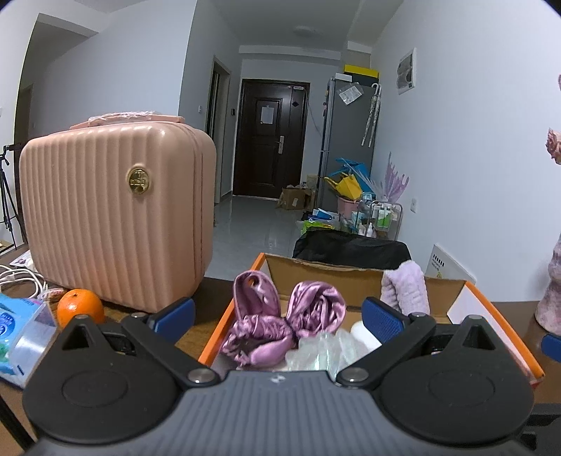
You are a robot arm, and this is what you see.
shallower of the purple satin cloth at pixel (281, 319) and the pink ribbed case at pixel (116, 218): the purple satin cloth
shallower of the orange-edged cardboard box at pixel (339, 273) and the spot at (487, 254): the orange-edged cardboard box at pixel (339, 273)
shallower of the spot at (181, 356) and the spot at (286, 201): the spot at (181, 356)
